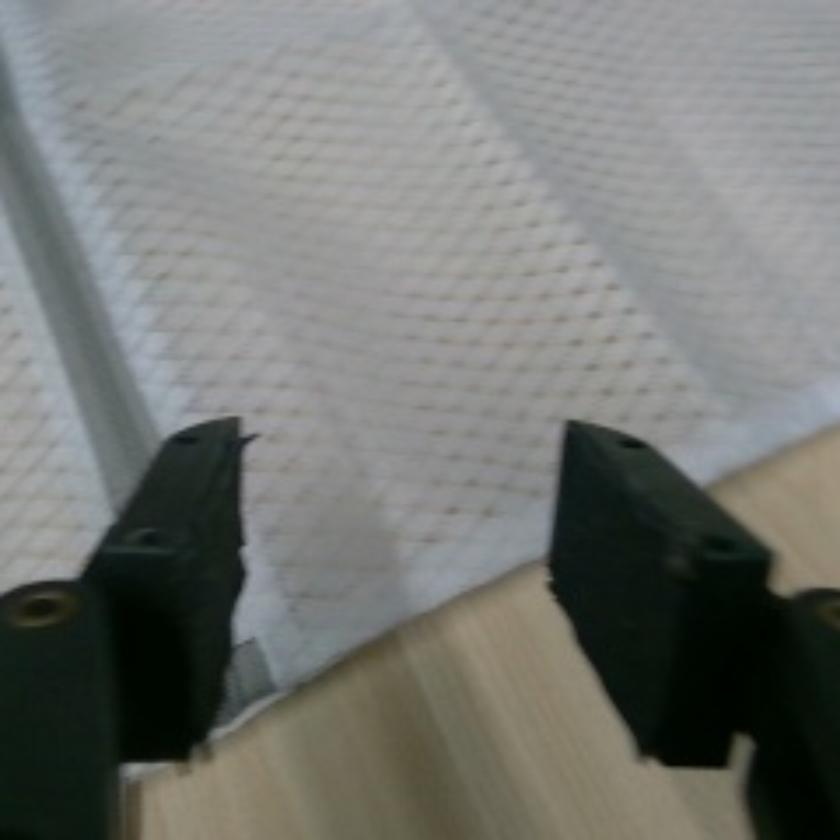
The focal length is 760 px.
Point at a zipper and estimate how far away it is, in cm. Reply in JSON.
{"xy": [57, 299], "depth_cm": 18.2}
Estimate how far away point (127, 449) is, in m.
0.166
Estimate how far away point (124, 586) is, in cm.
7.1
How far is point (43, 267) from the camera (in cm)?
18.6
